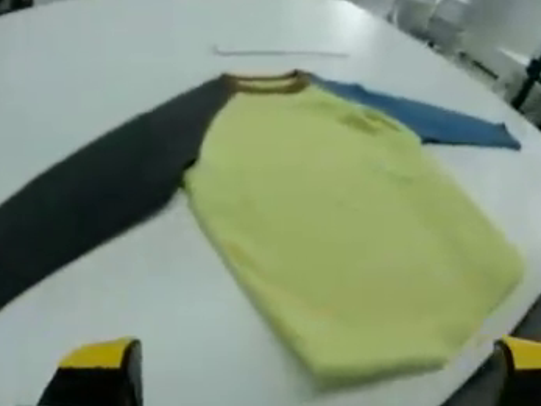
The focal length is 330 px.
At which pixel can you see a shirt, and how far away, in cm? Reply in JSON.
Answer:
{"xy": [342, 213], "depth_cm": 30.3}

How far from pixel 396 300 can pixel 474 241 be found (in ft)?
0.450

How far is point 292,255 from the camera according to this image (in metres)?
0.260

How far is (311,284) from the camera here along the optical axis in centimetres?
24.3

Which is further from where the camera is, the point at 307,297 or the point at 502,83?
the point at 502,83

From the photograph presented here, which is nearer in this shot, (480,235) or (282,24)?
(480,235)

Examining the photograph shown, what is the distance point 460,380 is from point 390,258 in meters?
0.124

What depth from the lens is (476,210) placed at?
1.112 feet

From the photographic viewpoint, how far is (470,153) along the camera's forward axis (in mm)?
447

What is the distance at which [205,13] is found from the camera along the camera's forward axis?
70.0 cm

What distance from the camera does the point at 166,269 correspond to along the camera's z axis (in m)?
0.235

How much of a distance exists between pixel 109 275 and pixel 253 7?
2.730ft

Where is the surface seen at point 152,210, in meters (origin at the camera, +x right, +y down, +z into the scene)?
(-0.102, 0.006, 0.272)

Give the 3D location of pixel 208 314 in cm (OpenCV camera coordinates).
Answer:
(-4.4, 7.6, 21.7)

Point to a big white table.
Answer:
[38, 88]

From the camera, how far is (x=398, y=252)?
0.918 ft

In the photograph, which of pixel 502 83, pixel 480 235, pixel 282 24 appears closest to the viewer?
pixel 480 235

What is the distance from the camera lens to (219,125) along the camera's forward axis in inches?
14.56

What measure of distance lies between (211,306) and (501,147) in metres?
0.568
